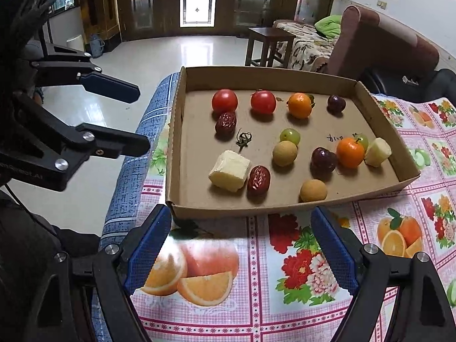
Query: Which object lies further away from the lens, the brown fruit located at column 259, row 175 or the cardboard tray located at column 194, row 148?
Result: cardboard tray
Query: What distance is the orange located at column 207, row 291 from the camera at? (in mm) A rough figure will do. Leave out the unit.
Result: 134
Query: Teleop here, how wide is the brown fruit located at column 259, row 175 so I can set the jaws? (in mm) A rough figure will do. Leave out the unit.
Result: 20
